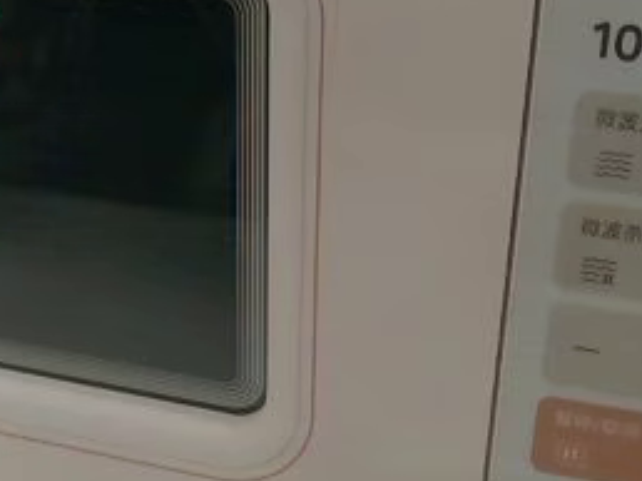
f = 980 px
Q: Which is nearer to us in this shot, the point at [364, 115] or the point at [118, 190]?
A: the point at [364, 115]
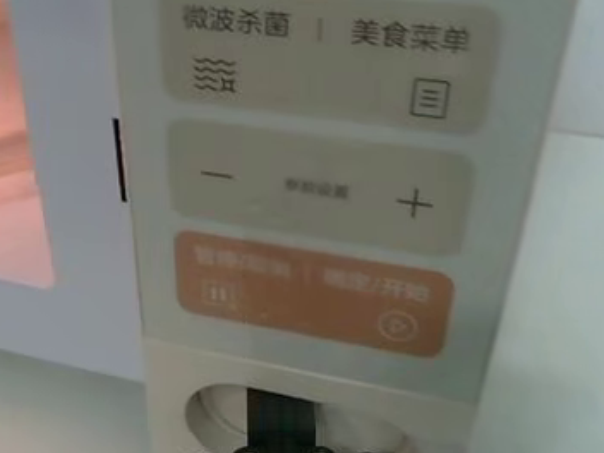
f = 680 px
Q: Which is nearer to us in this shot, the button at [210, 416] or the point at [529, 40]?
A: the point at [529, 40]
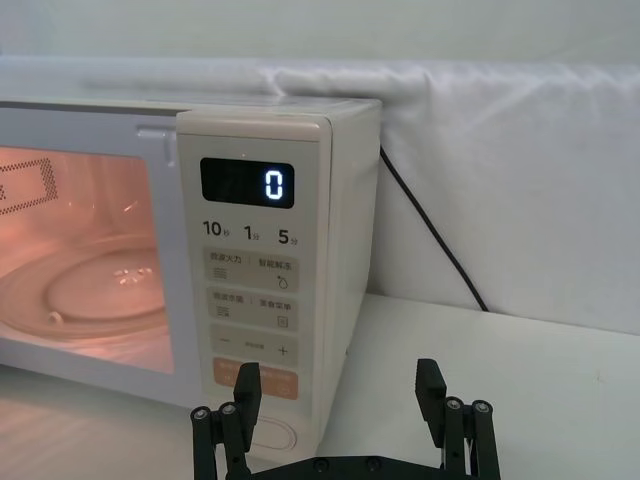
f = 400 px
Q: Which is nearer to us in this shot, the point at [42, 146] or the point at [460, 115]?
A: the point at [42, 146]
